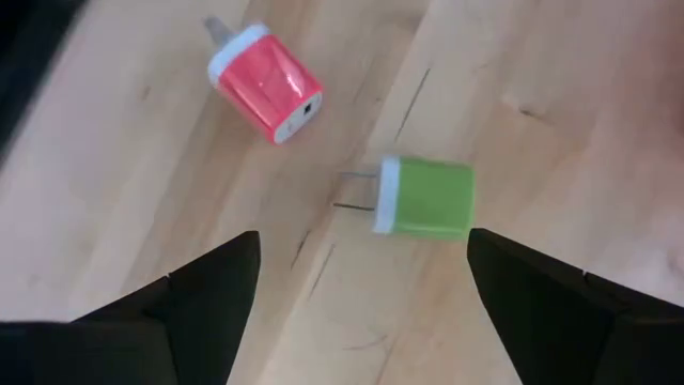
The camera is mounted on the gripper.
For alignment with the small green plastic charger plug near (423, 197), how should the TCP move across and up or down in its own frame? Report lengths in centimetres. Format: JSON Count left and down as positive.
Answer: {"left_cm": -2.0, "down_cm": -0.8}
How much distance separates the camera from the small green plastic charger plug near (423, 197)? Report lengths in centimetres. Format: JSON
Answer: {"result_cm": 12.8}
